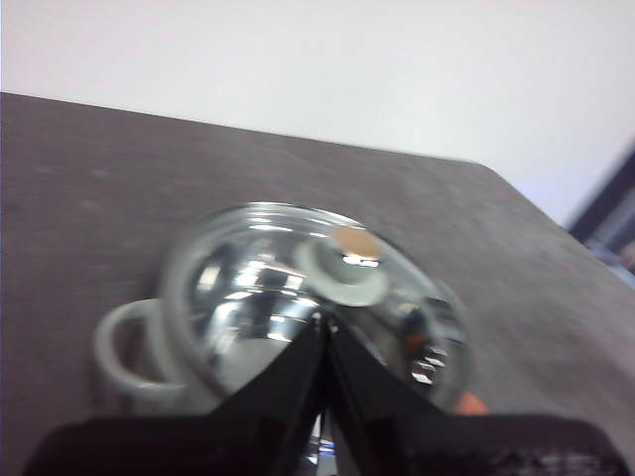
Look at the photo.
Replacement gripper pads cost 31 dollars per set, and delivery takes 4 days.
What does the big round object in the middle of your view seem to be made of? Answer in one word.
Metal
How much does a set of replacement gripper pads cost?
31 dollars
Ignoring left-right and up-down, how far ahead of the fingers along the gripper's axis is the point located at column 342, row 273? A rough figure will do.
Around 17 centimetres forward.
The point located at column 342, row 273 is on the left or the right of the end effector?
Confirmed: right.
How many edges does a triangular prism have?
Nine edges
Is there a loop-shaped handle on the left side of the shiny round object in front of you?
Yes, there is.
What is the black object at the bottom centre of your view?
It is your own gripper, reaching into the picture from below.
